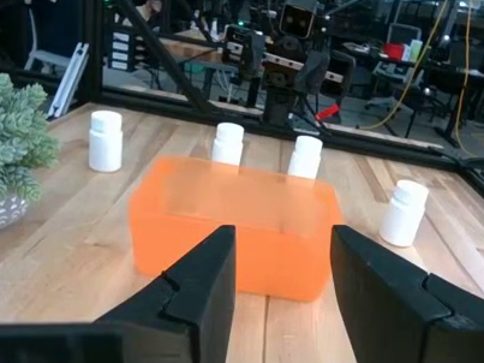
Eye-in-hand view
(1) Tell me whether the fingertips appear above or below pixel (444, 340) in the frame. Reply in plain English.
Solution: In the frame, the fingertips are above pixel (444, 340).
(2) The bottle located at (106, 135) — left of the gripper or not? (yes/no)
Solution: Yes
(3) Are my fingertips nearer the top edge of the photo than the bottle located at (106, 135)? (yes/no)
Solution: No.
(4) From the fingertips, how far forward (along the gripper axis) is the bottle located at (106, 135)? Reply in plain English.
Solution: The gripper's remaining advance to be level with the bottle located at (106, 135) is 37.9 cm.
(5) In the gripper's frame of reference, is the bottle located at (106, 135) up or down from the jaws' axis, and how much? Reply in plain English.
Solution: The gripper's vertical error to the bottle located at (106, 135), expressed in its own frame, is 6.2 cm down.
